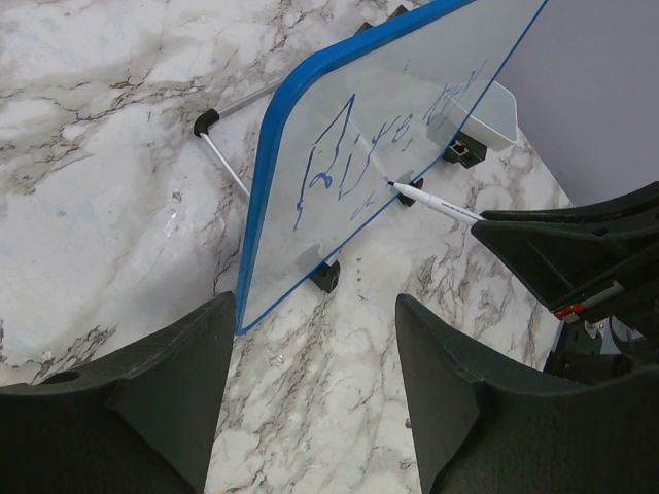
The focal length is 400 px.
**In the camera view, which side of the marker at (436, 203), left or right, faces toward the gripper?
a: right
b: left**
b

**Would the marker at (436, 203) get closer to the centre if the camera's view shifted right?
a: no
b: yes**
b

